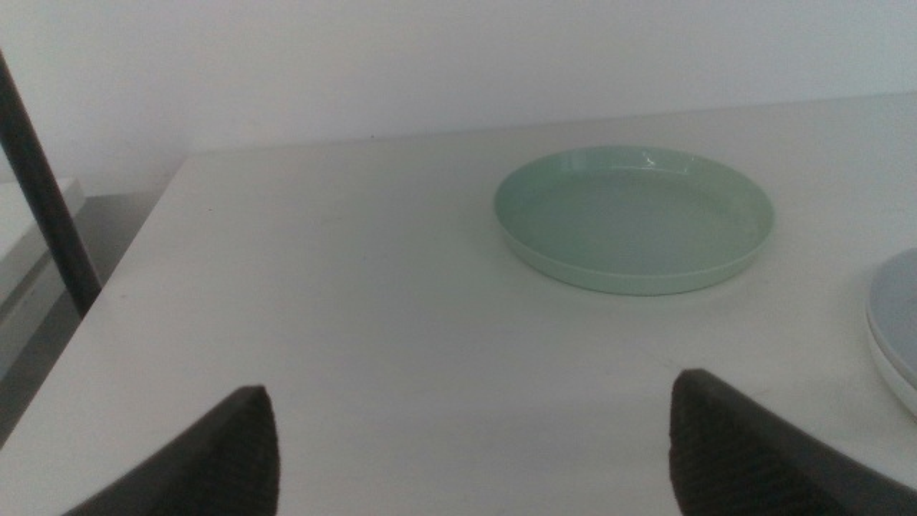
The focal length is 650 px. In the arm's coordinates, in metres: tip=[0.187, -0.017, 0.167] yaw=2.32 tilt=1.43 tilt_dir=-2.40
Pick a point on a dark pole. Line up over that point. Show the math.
Dark pole: pixel (26, 158)
Spot straight below the gripper: below the picture
Offset right in the picture: about -0.256 m
Offset up in the picture: about 0.278 m
Picture right, in the arm's axes = (cos(yaw), sin(yaw)) = (cos(2.32), sin(2.32)) = (-0.681, 0.732)
Picture up, in the arm's axes = (-sin(yaw), cos(yaw)) = (-0.732, -0.681)
Move = offset right * picture right + offset up * picture up = -0.256 * (-0.681, 0.732) + 0.278 * (-0.732, -0.681) = (-0.029, -0.377) m
Goal = tip + move = (0.187, -0.017) + (-0.029, -0.377) = (0.158, -0.394) m
Distance to move = sqrt((-0.029)^2 + (-0.377)^2) = 0.378 m
Lined up before the move (within 0.02 m)? 0.378 >= 0.02, so no
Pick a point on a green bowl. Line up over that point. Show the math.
Green bowl: pixel (638, 221)
Spot straight below the gripper: below the picture
Offset right in the picture: about 0.124 m
Offset up in the picture: about 0.326 m
Picture right, in the arm's axes = (cos(yaw), sin(yaw)) = (cos(2.32), sin(2.32)) = (-0.681, 0.732)
Picture up, in the arm's axes = (-sin(yaw), cos(yaw)) = (-0.732, -0.681)
Move = offset right * picture right + offset up * picture up = 0.124 * (-0.681, 0.732) + 0.326 * (-0.732, -0.681) = (-0.323, -0.131) m
Goal = tip + move = (0.187, -0.017) + (-0.323, -0.131) = (-0.136, -0.148) m
Distance to move = sqrt((-0.323)^2 + (-0.131)^2) = 0.349 m
Lined up before the move (within 0.02 m)? 0.349 >= 0.02, so no
